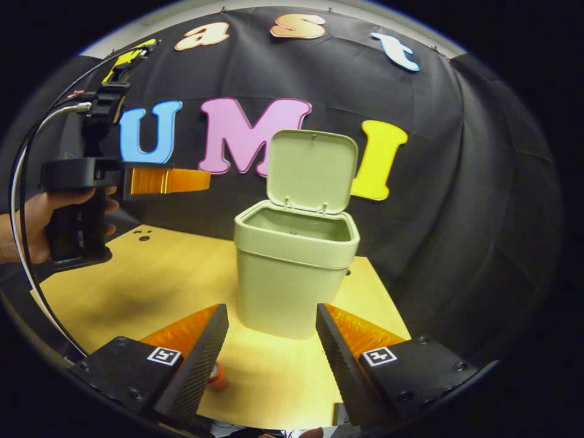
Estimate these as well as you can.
What's the z-distance of pixel (284, 114) from the camera, in centimetres? -> 51.3 cm.
What's the z-distance of pixel (192, 222) from the camera, in centimetres? -> 73.1 cm.
What's the z-distance of the tabletop at (163, 280) from the camera, in centimetres? -> 48.0 cm.
What's the z-distance of the open bin at (294, 274) from the camera, in centimetres? -> 30.0 cm.
